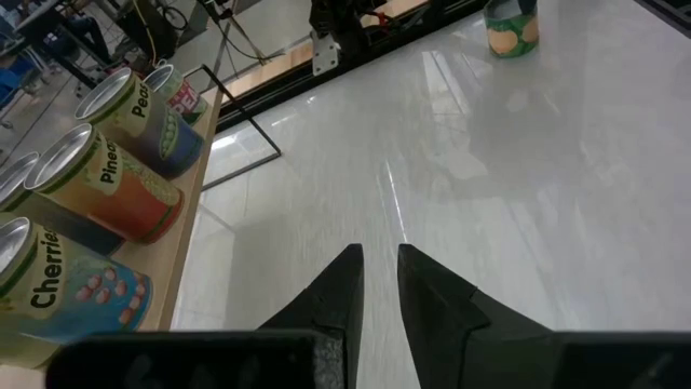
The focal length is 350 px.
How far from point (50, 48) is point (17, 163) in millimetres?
4279

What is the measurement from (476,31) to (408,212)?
32.6 cm

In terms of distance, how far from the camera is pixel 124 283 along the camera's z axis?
0.871 ft

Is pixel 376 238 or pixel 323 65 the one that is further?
pixel 323 65

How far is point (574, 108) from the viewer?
38.2cm

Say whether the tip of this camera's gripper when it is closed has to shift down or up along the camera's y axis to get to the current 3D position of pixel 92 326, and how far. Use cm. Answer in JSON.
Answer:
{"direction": "down", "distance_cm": 7.1}

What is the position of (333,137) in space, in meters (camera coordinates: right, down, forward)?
(-0.024, -0.092, 0.536)

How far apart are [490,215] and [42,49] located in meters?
4.565

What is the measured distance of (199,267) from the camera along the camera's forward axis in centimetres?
50.3

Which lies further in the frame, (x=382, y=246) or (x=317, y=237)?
(x=317, y=237)

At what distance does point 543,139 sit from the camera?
377 mm

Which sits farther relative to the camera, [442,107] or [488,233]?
[442,107]

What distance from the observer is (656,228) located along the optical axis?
284 millimetres

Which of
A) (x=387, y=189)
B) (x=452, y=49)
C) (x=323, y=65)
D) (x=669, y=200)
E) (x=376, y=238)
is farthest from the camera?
(x=323, y=65)

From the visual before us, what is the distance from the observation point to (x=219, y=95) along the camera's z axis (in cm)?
46.1

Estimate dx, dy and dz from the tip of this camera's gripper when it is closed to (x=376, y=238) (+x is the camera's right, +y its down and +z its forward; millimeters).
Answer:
(21, 27, 290)

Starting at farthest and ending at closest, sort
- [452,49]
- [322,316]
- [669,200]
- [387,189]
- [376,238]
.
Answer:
1. [452,49]
2. [387,189]
3. [376,238]
4. [669,200]
5. [322,316]

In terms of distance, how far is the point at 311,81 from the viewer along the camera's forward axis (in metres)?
0.638

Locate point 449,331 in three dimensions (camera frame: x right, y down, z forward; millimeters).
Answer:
(19, 25, 65)

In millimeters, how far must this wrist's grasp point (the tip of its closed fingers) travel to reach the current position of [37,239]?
236

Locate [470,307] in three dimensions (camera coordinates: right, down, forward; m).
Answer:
(0.023, 0.021, 0.066)

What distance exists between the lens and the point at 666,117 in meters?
0.332

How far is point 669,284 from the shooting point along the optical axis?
0.261 metres

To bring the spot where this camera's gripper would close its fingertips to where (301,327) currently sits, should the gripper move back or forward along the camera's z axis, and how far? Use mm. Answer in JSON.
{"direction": "back", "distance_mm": 51}

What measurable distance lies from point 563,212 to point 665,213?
0.240 feet

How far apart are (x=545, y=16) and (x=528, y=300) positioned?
408 millimetres

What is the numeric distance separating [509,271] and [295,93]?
49.0 centimetres
